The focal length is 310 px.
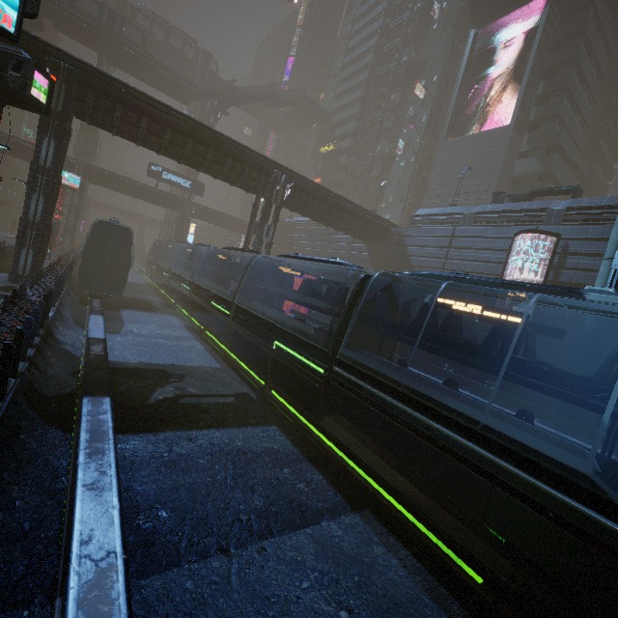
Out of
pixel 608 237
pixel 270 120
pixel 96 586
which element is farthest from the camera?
pixel 270 120

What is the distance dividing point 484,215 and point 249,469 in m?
25.4

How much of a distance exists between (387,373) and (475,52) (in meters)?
54.3

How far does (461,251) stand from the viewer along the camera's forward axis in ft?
82.3

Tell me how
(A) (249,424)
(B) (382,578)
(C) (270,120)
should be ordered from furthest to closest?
(C) (270,120), (A) (249,424), (B) (382,578)

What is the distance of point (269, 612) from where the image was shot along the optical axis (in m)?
4.82

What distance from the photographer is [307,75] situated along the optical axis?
260 feet

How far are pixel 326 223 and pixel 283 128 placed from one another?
6167 centimetres

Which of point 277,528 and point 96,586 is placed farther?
point 277,528

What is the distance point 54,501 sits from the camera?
564 centimetres

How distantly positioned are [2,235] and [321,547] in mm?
60155

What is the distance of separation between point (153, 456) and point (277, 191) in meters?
22.5

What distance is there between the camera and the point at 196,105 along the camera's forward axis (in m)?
63.9

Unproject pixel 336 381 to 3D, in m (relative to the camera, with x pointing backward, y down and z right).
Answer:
(-8.96, 2.11, 0.80)

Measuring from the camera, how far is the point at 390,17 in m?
53.6

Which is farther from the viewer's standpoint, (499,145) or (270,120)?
(270,120)

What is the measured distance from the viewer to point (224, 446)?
890cm

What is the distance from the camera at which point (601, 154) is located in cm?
4391

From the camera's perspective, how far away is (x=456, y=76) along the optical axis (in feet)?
148

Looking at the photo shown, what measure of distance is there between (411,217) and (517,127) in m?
18.5

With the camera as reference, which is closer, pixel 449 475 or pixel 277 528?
pixel 449 475

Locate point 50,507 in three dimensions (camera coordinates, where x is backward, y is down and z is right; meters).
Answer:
(-5.49, 3.52, -4.59)

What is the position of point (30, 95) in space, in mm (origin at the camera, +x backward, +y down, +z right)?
(-11234, -7776, -10128)
